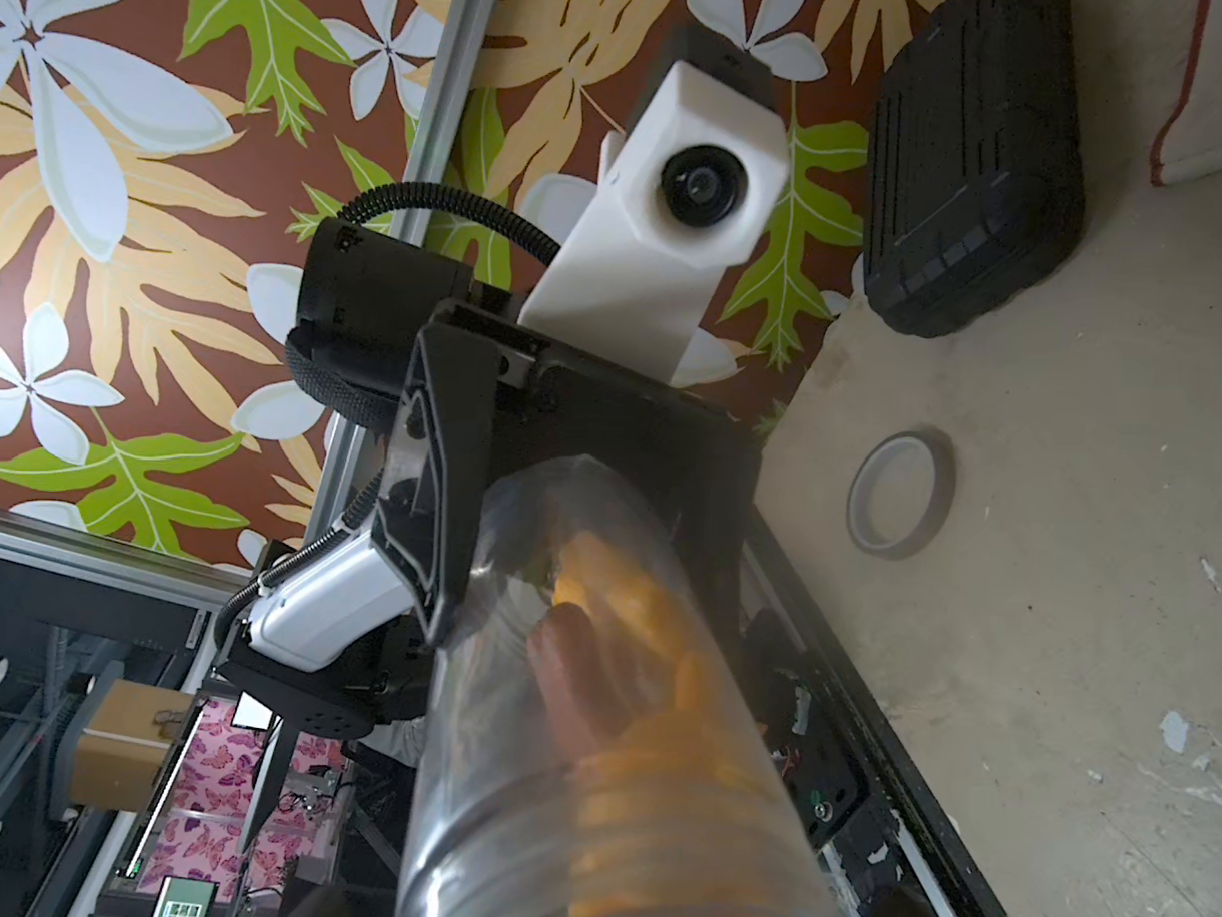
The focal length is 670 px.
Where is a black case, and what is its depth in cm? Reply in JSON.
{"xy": [976, 219], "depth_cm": 43.4}
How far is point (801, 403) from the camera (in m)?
0.684
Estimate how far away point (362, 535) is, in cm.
36.7
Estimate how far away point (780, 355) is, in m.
0.735
